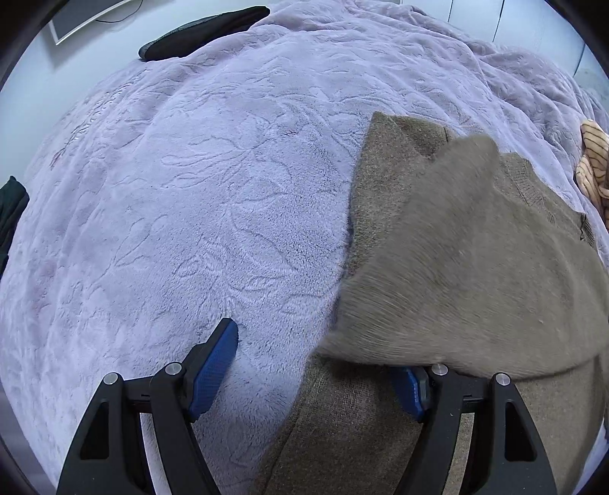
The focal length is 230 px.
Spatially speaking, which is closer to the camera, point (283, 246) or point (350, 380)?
point (350, 380)

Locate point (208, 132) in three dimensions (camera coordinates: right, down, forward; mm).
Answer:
(-81, -106, 170)

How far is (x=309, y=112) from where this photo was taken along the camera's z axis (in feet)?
0.569

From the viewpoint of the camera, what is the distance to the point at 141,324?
0.355 ft

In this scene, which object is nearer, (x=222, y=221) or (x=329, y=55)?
(x=222, y=221)

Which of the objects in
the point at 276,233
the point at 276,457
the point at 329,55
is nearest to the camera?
the point at 276,457

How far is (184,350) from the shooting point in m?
0.104

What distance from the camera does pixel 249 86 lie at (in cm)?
19.7

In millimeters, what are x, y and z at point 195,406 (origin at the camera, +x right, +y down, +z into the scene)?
(-37, 52, 62)

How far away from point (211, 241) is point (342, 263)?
75 mm

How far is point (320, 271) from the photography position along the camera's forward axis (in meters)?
0.121

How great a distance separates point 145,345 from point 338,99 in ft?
0.795

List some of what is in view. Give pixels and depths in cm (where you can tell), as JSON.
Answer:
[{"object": "lilac bedspread", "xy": [190, 190], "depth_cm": 14.5}, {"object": "brown knit sweater", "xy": [475, 243]}]

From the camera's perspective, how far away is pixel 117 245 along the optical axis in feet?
0.427

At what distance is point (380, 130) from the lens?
15.7 cm

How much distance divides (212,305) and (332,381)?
7.2 cm

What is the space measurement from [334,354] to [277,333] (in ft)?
0.096

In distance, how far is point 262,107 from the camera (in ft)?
0.588
